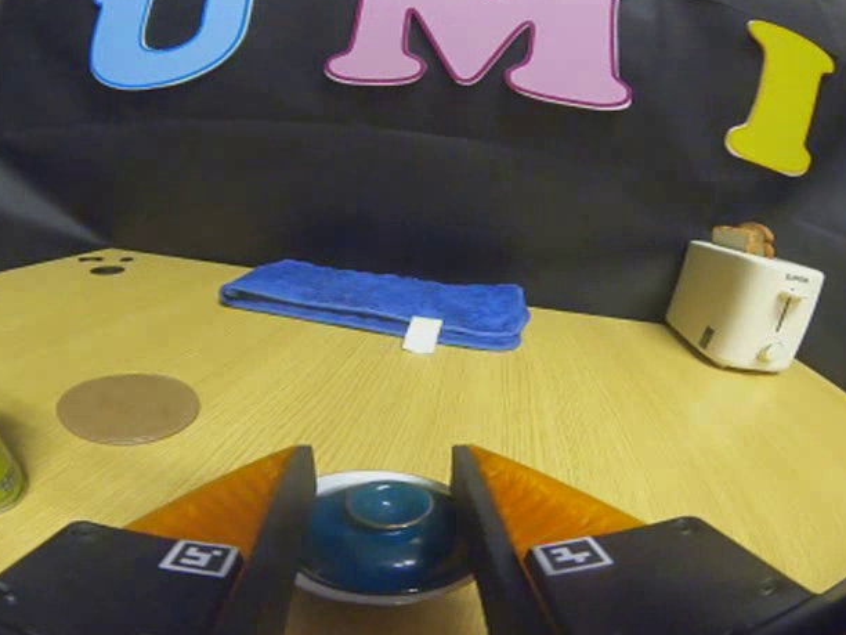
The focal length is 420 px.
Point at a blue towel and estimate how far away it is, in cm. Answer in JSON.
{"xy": [296, 289], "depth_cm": 45.9}
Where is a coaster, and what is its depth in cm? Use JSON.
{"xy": [123, 407], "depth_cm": 22.4}
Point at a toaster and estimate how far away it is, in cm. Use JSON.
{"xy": [726, 299], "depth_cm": 33.9}
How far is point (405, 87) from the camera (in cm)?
41.3
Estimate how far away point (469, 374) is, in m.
0.35
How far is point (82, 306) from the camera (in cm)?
36.3
